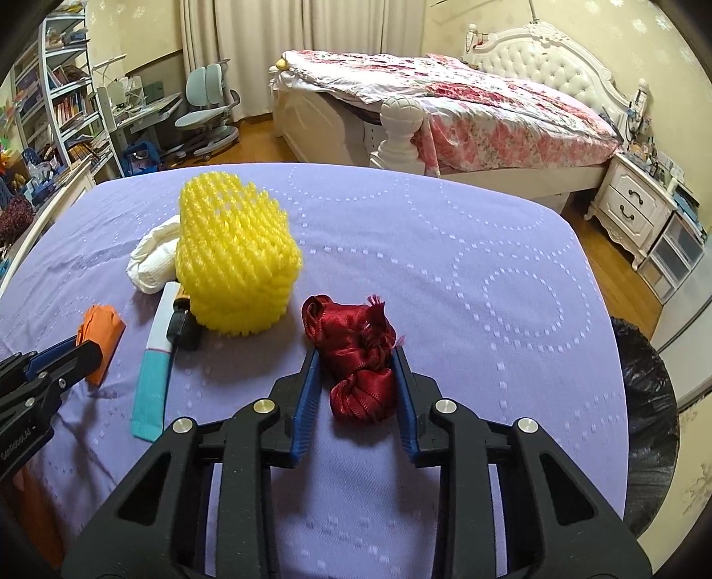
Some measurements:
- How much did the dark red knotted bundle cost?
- I can't tell its price.
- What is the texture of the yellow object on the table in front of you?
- It has a bumpy, net-like texture.
- Need depth of pixel (373,353) from the camera. Reply in plain English.
- About 0.108 meters.
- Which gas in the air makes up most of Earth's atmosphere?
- Nitrogen
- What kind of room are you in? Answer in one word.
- Bedroom
